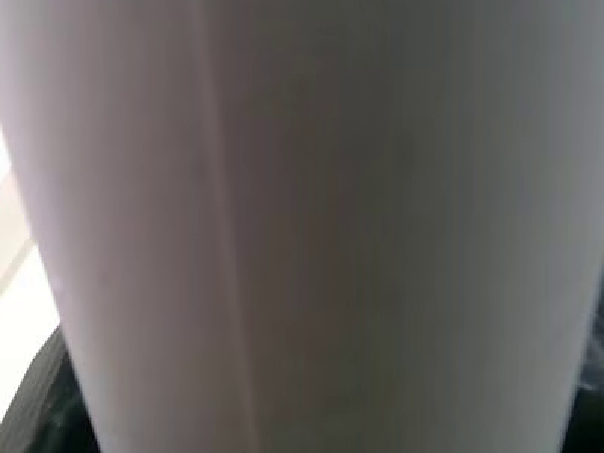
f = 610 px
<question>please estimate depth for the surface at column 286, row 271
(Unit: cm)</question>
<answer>Somewhere near 4.8cm.</answer>
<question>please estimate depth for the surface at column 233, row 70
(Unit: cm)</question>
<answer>Somewhere near 4.0cm.</answer>
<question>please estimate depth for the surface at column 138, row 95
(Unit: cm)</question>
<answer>Somewhere near 4.2cm.</answer>
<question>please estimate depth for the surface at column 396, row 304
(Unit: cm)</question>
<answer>Somewhere near 5.0cm.</answer>
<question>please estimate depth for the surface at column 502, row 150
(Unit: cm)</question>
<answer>Somewhere near 4.5cm.</answer>
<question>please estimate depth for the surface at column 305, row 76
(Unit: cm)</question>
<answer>Somewhere near 4.1cm.</answer>
